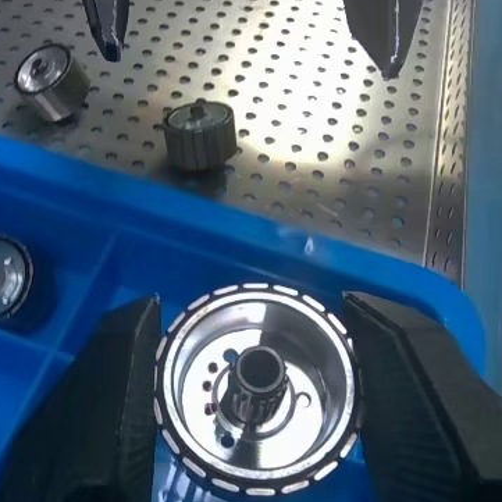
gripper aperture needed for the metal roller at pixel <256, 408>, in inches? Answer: I'd estimate 1.4 in.
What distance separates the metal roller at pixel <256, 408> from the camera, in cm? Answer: 9.4 cm from the camera.
